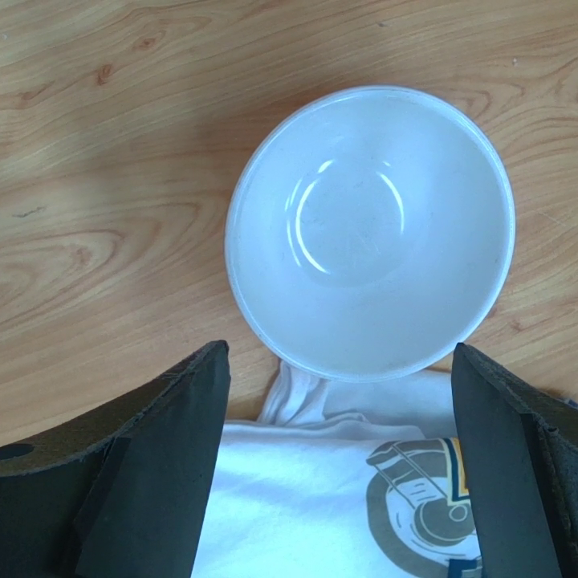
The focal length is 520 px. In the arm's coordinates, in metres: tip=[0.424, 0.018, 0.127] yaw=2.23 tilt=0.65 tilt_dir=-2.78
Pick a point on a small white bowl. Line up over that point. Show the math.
Small white bowl: pixel (371, 229)
Going straight down, the gripper lands at: (301, 289)
Offset right in the picture ≈ 0.036 m
Offset up in the picture ≈ 0.023 m
Picture right, in the arm's axes = (cos(yaw), sin(yaw)) = (cos(2.23), sin(2.23)) = (-0.612, 0.790)
Picture up, in the arm's axes = (-sin(yaw), cos(yaw)) = (-0.790, -0.612)
Move = offset right × picture right + offset up × picture up = 0.036 × (-0.612, 0.790) + 0.023 × (-0.790, -0.612) = (-0.040, 0.014) m
Target = tip + move = (0.424, 0.018) + (-0.040, 0.014) = (0.384, 0.032) m
Length of the move = √((-0.040)² + 0.014²) = 0.042 m
Lined up to begin with (within 0.02 m)? 0.042 ≥ 0.02, so no
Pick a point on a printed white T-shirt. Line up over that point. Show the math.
Printed white T-shirt: pixel (353, 482)
Going straight down, the gripper lands at: (301, 289)
Offset right in the picture ≈ 0.026 m
Offset up in the picture ≈ -0.105 m
Picture right, in the arm's axes = (cos(yaw), sin(yaw)) = (cos(2.23), sin(2.23)) = (-0.612, 0.790)
Picture up, in the arm's axes = (-sin(yaw), cos(yaw)) = (-0.790, -0.612)
Move = offset right × picture right + offset up × picture up = 0.026 × (-0.612, 0.790) + (-0.105) × (-0.790, -0.612) = (0.067, 0.085) m
Target = tip + move = (0.424, 0.018) + (0.067, 0.085) = (0.491, 0.103) m
Length of the move = √(0.067² + 0.085²) = 0.108 m
Lined up to begin with (within 0.02 m)? 0.108 ≥ 0.02, so no
